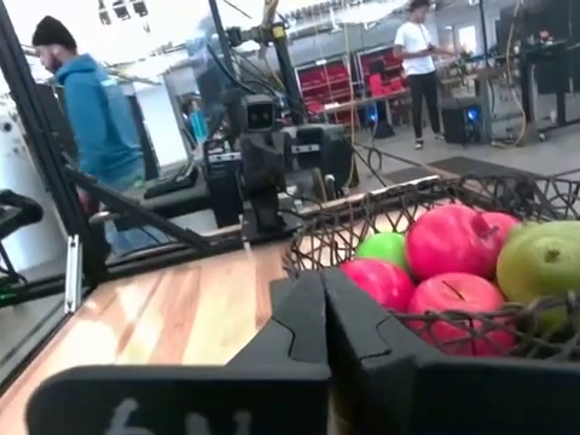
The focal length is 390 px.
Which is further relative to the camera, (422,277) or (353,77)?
(353,77)

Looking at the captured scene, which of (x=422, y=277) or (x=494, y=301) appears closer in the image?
(x=494, y=301)

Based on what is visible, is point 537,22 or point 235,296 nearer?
point 235,296

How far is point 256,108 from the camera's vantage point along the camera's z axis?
1.985ft

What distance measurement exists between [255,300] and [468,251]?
1.004 feet

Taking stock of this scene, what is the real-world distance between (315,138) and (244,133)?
11.4cm

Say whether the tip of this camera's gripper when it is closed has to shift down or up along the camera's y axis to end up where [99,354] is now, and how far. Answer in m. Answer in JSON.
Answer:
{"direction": "down", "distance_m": 0.163}

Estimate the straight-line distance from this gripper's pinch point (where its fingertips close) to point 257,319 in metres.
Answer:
0.414

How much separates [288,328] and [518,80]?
5.643 meters

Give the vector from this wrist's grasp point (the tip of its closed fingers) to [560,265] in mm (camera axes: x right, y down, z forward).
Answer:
(176, 13, 161)

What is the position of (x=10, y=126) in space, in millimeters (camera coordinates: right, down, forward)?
(-3137, -1024, 4264)

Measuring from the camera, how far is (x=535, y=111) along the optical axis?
482.2cm

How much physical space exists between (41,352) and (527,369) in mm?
671

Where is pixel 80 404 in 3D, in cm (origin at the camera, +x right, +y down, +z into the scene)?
(-1.9, 1.7, 3.4)

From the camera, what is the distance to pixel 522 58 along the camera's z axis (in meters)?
4.661

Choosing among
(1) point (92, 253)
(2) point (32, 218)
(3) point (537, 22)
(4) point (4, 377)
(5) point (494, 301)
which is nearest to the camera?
(5) point (494, 301)

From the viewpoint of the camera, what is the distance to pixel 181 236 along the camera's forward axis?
784 mm

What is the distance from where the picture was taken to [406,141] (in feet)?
17.911

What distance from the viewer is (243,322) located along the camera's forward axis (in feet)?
1.660

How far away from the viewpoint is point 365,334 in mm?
69

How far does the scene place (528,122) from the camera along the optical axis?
15.839ft

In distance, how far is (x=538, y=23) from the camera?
456.2 centimetres

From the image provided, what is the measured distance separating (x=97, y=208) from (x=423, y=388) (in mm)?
876

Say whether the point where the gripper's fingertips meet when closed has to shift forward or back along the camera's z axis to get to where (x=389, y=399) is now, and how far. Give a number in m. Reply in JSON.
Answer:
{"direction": "back", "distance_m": 0.056}

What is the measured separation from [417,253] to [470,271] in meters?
0.050

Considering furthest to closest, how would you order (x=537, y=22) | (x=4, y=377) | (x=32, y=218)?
1. (x=537, y=22)
2. (x=32, y=218)
3. (x=4, y=377)

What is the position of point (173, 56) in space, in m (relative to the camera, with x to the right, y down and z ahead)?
(-1.437, -1.986, 4.782)
